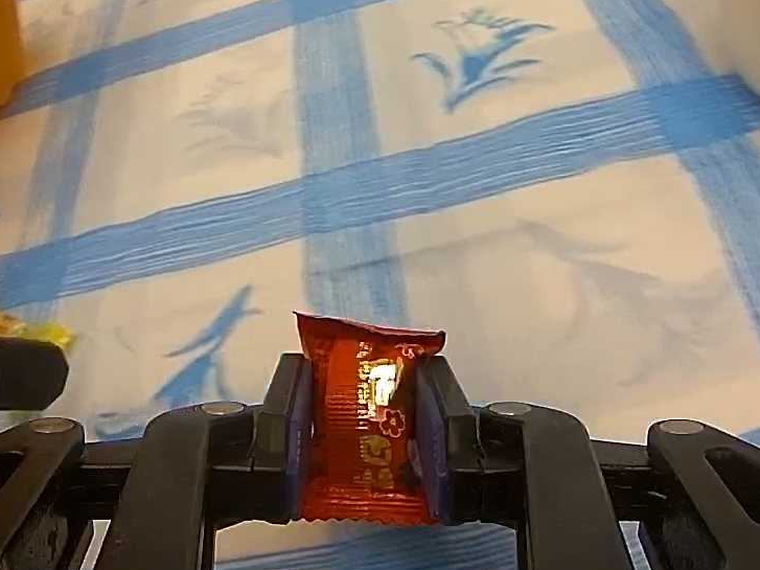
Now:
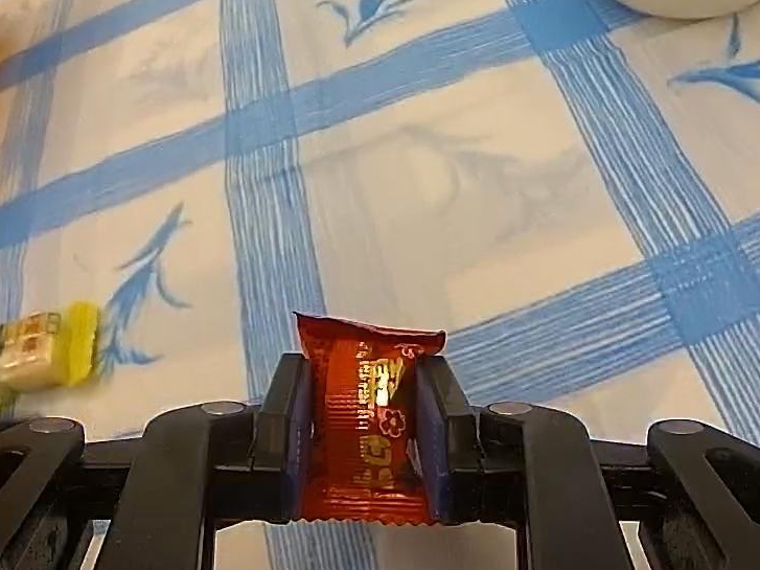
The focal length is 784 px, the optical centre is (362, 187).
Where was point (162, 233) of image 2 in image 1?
[225, 319]
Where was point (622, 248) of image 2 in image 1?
out of view
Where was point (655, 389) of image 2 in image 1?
out of view
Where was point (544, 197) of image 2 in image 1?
[686, 329]
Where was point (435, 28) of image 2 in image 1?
[553, 104]
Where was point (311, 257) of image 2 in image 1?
hidden
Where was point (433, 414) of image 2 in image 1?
on the gripper
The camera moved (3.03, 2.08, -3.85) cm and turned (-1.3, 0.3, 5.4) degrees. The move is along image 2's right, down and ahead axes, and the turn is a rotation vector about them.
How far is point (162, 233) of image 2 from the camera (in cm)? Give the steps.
Same point in image 1: (225, 319)
Lens distortion: small
Without the rotation = (225, 319) rotated by (1.3, -0.3, -5.4) degrees = (233, 313)
Shift in y = 313 − 233 = 80 px
Pixels from centre = 313 − 187 = 126 px
Depth = (focal length × move down − pixels from centre × move ahead) / shift = (784 × 2.08 − 126 × (-3.85)) / 80 = (1630.72 − (-485.1)) / 80 = 2115.82 / 80 = 26.4 cm
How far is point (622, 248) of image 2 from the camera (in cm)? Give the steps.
Same point in image 1: out of view, so can't triangulate
Depth by eye ≈ 20.1 cm
